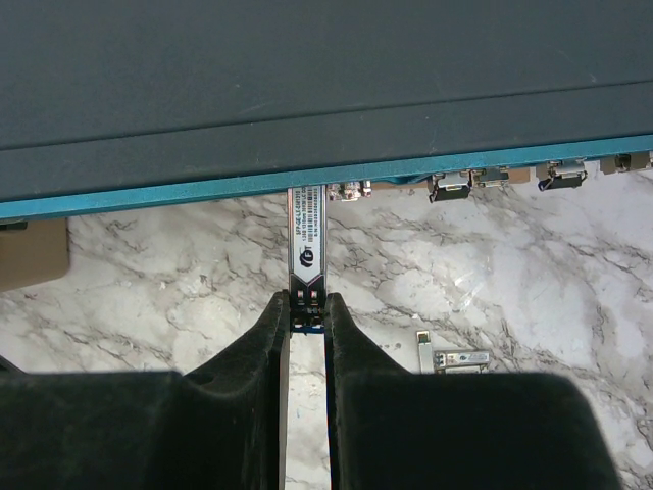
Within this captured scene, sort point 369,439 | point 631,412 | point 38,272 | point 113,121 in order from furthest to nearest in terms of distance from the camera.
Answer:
point 631,412
point 38,272
point 113,121
point 369,439

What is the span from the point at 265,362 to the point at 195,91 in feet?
0.275

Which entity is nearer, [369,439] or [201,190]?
[369,439]

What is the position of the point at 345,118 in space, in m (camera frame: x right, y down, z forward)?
(0.005, -0.039, 0.120)

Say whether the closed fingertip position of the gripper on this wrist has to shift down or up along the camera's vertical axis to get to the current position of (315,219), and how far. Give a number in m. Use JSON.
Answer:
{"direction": "up", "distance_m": 0.029}

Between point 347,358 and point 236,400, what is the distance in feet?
0.127

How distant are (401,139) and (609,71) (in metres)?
0.067

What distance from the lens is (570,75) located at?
120 mm

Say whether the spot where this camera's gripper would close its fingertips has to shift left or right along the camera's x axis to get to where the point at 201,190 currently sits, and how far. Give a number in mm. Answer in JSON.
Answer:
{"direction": "left", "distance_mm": 33}

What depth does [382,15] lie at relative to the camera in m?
0.118

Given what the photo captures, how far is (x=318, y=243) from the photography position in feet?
0.459

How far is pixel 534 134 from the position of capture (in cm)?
12.1

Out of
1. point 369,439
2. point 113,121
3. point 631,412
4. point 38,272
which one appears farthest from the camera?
point 631,412

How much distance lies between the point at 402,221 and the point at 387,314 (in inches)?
4.06

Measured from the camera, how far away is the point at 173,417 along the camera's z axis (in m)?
0.039

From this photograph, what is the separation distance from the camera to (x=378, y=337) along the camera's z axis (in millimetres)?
437

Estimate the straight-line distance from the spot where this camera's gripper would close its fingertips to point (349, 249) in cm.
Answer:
28.6

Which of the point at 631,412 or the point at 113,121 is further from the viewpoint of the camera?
the point at 631,412

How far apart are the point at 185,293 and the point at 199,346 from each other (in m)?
0.061

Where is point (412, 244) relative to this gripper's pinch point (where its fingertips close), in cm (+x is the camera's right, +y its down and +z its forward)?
(9.5, -2.3, 28.2)

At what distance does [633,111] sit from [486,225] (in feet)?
1.037

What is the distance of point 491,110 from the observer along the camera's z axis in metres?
0.121

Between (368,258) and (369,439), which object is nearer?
(369,439)

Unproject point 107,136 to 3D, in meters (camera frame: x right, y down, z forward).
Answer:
(-0.068, -0.034, 0.121)

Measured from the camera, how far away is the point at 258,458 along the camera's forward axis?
2.51 inches

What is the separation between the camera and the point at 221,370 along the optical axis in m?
0.079

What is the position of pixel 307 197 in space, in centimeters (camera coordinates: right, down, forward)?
(-0.8, -1.7, 13.7)
